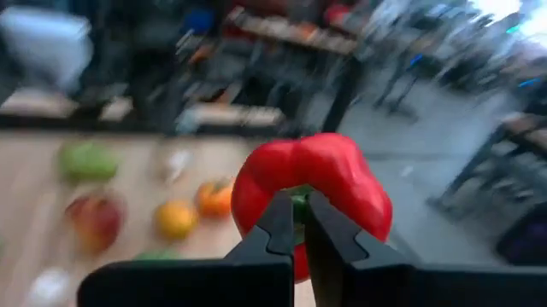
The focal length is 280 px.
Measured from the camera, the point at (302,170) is 12.4 cm away.
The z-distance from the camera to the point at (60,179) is 52.1 cm.
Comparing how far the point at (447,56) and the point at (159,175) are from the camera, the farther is the point at (447,56).
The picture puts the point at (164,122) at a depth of 35.3 cm.
